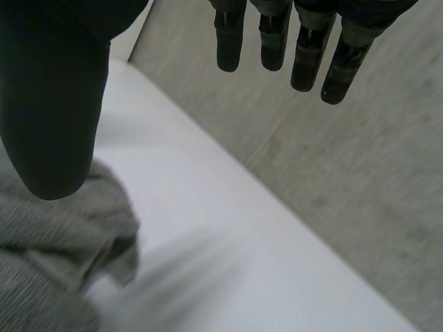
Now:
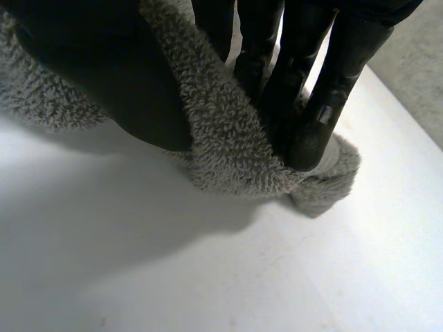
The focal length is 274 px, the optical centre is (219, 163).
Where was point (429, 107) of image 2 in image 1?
[313, 215]
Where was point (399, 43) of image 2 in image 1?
[280, 168]
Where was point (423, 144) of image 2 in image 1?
[313, 249]
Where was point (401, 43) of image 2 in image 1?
[281, 169]
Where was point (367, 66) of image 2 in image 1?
[262, 185]
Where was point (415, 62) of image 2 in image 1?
[294, 182]
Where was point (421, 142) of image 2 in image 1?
[311, 248]
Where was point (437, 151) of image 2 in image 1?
[325, 251]
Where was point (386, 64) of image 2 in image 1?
[276, 184]
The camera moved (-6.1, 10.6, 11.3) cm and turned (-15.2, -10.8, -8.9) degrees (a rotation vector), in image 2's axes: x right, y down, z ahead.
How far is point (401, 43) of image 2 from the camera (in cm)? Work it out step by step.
Same point in image 1: (281, 169)
Lens distortion: small
With the camera's turn undone = (281, 169) rotated by (15.2, 10.8, 8.9) degrees = (345, 108)
Parallax in y = 108 - 43 = 65 px
Pixels from centre = 108 - 163 = -55 px
Depth = (focal length * move down - pixels from centre * move ahead) / parallax = (274 * 10.6 - (-55) * 11.3) / 65 = (2904.4 - (-621.5)) / 65 = 3525.9 / 65 = 54.2 cm
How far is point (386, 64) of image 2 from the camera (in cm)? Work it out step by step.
Same point in image 1: (276, 184)
Lens distortion: small
With the camera's turn undone = (276, 184) rotated by (15.2, 10.8, 8.9) degrees = (335, 123)
Parallax in y = 123 - 64 = 59 px
Pixels from centre = 123 - 163 = -40 px
Depth = (focal length * move down - pixels from centre * move ahead) / parallax = (274 * 10.6 - (-40) * 11.3) / 59 = (2904.4 - (-452)) / 59 = 3356.4 / 59 = 56.9 cm
